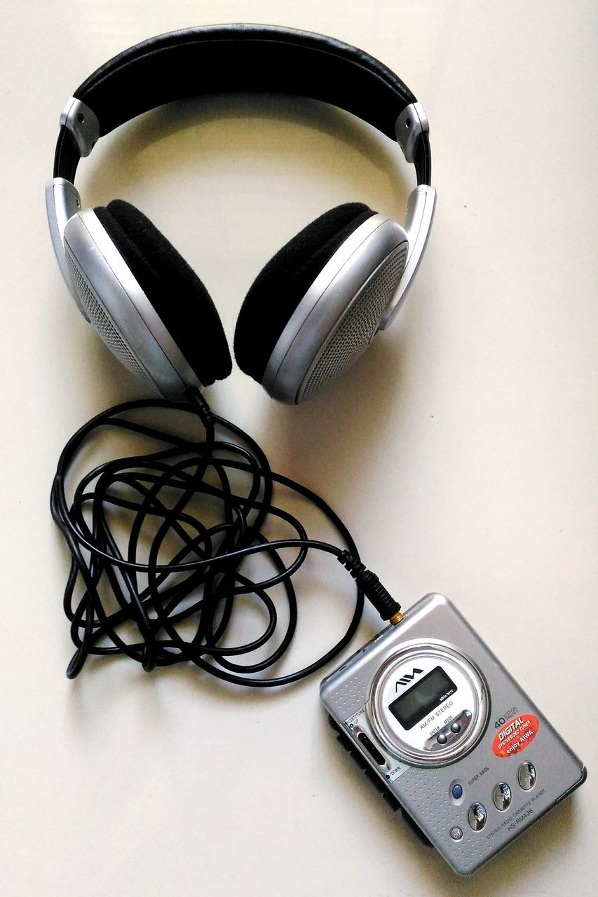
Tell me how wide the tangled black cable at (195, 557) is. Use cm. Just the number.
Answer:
15.7
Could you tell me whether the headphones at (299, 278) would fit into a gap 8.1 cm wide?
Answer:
no
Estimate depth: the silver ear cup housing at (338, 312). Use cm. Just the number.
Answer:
45.0
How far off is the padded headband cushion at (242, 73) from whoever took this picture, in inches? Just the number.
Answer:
21.3
